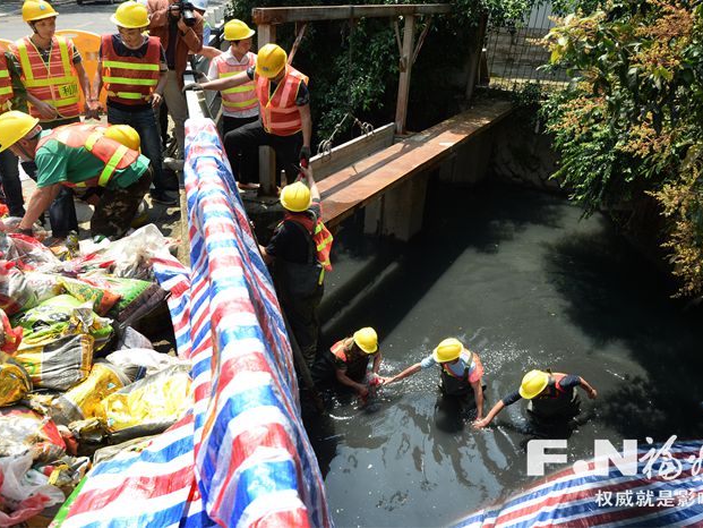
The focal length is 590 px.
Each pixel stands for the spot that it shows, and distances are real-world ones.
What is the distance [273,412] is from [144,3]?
17.7ft

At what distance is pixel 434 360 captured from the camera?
5569 millimetres

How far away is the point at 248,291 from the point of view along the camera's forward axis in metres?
2.35

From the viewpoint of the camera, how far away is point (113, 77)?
4977 mm

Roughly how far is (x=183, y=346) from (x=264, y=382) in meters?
1.64

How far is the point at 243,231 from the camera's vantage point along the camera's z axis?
3400mm

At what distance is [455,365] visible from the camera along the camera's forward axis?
5.39 metres

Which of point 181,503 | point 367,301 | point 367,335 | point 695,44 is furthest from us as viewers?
point 367,301

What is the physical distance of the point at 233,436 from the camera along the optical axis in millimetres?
1645

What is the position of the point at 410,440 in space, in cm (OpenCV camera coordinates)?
(55, 163, 541)

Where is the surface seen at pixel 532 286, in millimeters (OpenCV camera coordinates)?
(2465, 301, 7832)

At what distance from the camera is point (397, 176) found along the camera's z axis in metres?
6.75

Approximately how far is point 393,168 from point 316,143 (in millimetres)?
3106

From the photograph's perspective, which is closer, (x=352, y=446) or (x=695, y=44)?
(x=695, y=44)

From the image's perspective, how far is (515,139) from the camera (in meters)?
10.6

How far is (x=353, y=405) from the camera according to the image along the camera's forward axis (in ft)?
18.5

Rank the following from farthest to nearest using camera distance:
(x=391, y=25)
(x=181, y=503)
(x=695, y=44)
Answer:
(x=391, y=25)
(x=695, y=44)
(x=181, y=503)

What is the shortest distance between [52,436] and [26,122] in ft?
8.36

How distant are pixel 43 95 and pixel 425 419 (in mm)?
4384

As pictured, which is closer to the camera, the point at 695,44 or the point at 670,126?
the point at 695,44

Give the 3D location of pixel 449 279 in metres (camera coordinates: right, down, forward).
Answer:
(1.34, 0.21, 7.87)

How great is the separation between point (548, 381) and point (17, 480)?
420 cm
